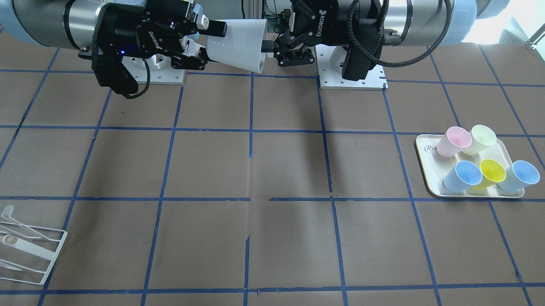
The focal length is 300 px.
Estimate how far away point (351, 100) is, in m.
1.051
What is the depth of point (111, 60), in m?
0.396
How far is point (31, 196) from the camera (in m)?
0.828
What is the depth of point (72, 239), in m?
0.774
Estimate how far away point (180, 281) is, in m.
0.734
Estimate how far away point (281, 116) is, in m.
1.002
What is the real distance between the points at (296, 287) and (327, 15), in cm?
62.0
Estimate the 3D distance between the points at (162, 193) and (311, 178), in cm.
43.7
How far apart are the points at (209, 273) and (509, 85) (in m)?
1.255
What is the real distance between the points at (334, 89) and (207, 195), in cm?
59.0
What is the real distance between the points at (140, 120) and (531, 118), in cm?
134.8
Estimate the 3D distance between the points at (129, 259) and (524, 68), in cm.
154.8
